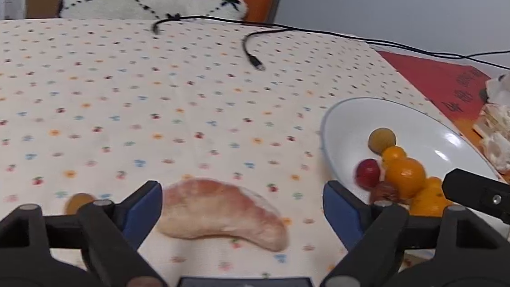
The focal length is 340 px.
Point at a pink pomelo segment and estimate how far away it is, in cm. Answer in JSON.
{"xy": [223, 215], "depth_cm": 20.4}
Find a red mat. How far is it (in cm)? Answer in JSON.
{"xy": [443, 81], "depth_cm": 58.0}
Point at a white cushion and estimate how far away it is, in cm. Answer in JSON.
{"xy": [152, 6], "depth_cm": 75.2}
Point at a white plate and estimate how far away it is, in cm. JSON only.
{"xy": [343, 121], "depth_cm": 30.2}
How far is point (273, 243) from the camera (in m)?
0.203
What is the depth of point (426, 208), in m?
0.223
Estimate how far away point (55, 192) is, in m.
0.198
